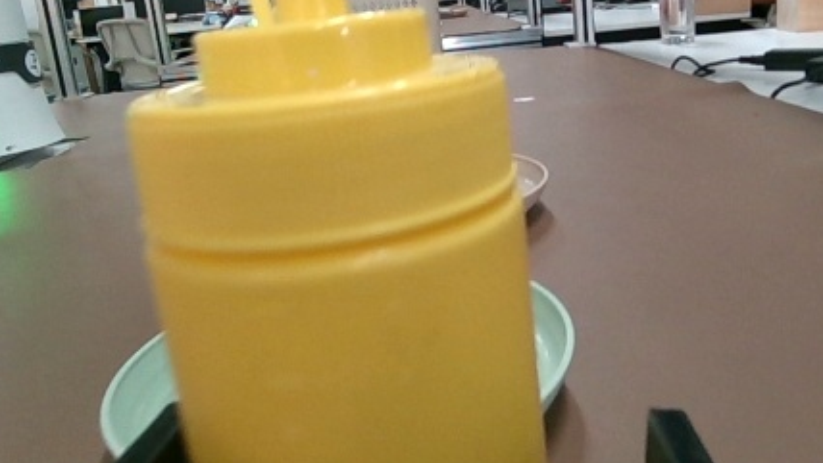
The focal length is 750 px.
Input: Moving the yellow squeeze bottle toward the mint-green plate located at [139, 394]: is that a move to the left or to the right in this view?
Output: Left.
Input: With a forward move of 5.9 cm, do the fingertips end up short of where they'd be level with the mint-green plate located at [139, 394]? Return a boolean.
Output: True
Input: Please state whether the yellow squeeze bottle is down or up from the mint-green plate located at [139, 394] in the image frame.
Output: Up.
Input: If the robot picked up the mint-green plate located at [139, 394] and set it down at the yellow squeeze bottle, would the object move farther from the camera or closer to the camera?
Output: Closer.
